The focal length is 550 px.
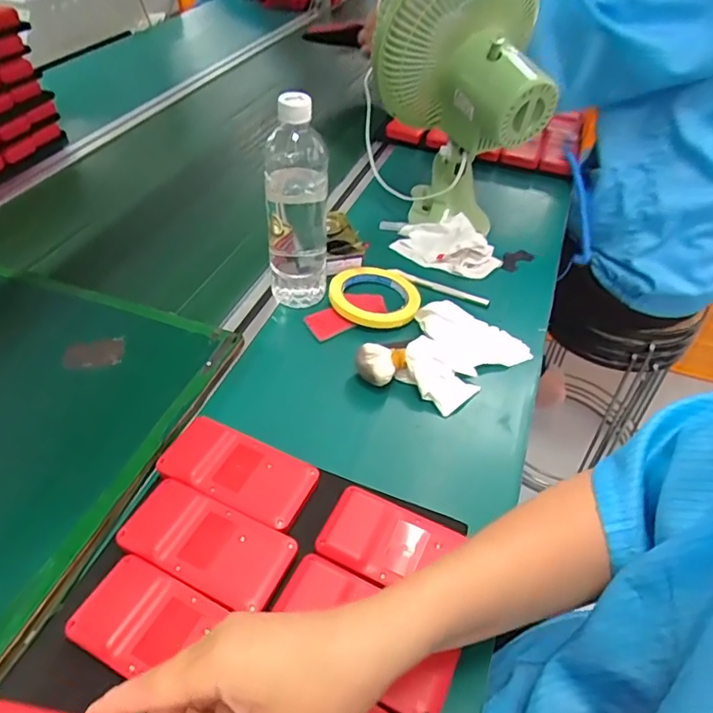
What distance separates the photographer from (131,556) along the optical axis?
1.267ft

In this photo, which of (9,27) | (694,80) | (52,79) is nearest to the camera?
(9,27)

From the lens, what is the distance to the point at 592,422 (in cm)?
153.7

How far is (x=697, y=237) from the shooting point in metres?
0.892

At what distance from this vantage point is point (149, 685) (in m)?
0.267

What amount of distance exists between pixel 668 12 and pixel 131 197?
5.062 feet

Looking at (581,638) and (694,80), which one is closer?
(581,638)

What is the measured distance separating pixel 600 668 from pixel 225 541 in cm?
25.5

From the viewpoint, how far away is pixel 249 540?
1.323 ft

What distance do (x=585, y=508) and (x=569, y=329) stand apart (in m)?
0.818

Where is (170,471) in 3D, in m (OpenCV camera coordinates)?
(-0.149, 0.091, 0.439)

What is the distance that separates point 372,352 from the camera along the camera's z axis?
1.757 feet

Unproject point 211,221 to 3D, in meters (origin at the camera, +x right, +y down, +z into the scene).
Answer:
(-0.490, -0.456, 1.855)

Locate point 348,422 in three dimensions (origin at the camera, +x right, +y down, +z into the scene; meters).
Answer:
(-0.008, 0.066, 0.545)

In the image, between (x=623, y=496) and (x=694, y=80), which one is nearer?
(x=623, y=496)

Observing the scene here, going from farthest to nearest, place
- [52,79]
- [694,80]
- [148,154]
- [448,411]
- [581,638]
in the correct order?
[148,154] > [52,79] > [694,80] > [448,411] > [581,638]

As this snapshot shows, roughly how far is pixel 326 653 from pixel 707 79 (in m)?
0.982

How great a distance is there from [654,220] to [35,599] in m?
0.949

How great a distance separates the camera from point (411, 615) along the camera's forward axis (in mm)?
276

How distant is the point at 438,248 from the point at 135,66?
122.8cm

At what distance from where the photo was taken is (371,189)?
2.671ft

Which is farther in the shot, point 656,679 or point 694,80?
point 694,80

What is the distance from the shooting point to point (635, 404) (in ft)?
3.780
